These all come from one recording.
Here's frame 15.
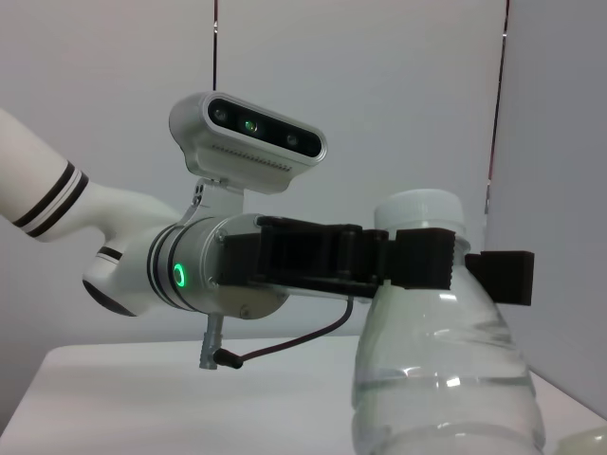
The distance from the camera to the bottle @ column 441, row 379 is 22 centimeters.
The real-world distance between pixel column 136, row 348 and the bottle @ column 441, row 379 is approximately 60 centimeters.
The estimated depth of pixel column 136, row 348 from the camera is 74 centimeters.
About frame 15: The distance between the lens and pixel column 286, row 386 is 66 centimeters.
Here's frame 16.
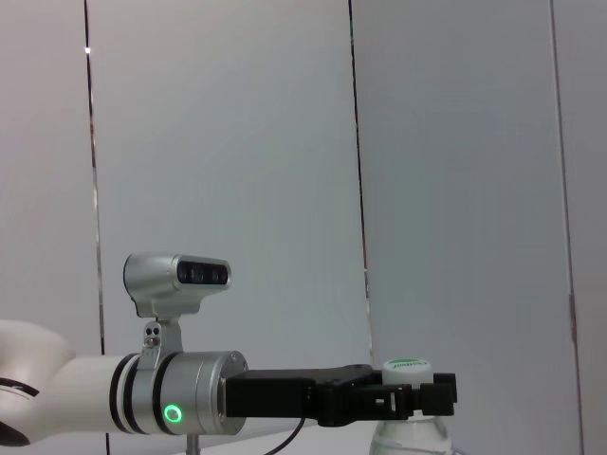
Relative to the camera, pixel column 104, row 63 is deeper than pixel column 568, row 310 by 21 centimeters.
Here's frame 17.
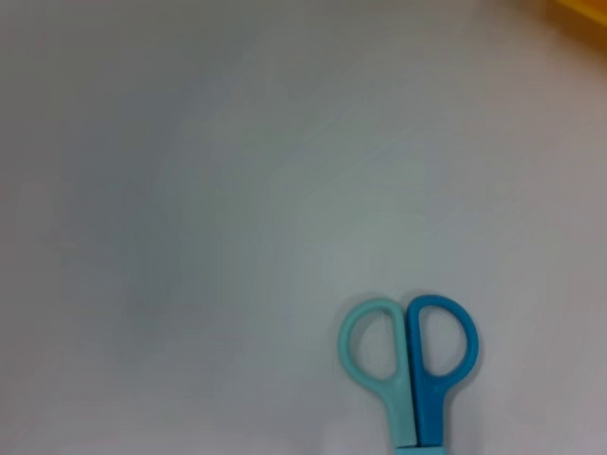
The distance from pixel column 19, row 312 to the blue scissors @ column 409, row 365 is 15 centimeters.
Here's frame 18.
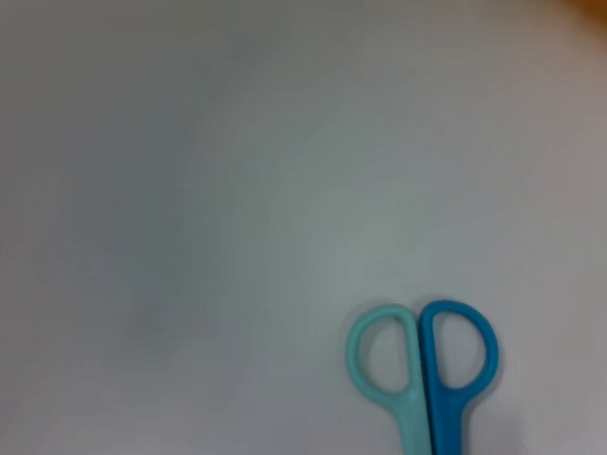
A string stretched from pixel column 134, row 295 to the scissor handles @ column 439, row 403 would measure 11 centimeters.
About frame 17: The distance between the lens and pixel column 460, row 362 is 22 centimeters.
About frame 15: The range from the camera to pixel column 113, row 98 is 72 centimeters.
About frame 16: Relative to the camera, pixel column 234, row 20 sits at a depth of 85 centimeters.
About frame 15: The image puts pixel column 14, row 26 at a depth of 68 centimeters.
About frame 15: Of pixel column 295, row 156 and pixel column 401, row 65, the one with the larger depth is pixel column 401, row 65.
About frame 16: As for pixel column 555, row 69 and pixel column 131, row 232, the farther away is pixel column 131, row 232.
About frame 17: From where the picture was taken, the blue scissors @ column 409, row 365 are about 22 centimeters away.
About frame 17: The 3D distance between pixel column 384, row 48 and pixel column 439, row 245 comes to 9 centimeters.
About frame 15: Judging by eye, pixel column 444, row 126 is 82 centimeters from the camera.
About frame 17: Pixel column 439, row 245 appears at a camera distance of 23 centimeters.
